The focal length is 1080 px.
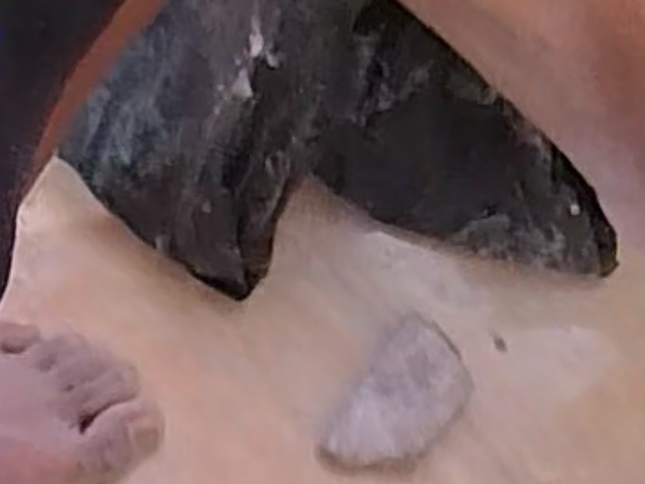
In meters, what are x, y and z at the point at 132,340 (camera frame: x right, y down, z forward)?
(-0.104, 0.054, 0.593)

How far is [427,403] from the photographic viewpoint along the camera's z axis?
1.833 ft

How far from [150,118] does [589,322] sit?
0.26 meters

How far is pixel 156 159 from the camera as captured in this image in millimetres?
593

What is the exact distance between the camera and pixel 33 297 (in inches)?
23.62

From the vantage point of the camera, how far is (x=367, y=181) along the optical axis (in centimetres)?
59.4

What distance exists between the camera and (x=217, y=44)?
1.809 ft

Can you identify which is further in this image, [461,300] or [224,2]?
[461,300]

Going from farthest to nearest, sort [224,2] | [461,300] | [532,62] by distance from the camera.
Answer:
[461,300] → [224,2] → [532,62]

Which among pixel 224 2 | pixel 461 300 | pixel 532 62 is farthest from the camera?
pixel 461 300

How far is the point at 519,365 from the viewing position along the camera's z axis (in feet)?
1.93

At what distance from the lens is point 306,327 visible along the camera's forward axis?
59.7 cm

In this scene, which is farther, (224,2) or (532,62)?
(224,2)

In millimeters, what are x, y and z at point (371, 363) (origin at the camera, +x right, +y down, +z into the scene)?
(26, 66, 586)

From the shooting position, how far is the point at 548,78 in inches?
7.55

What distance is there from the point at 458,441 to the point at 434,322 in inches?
2.54

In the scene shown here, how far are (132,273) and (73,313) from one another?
0.04 metres

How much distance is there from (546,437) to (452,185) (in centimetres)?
14.1

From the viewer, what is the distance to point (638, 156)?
0.19 m

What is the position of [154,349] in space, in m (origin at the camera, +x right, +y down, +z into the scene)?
(-0.092, 0.059, 0.592)

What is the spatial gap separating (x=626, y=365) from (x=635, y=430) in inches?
1.36

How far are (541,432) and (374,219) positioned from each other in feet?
0.48
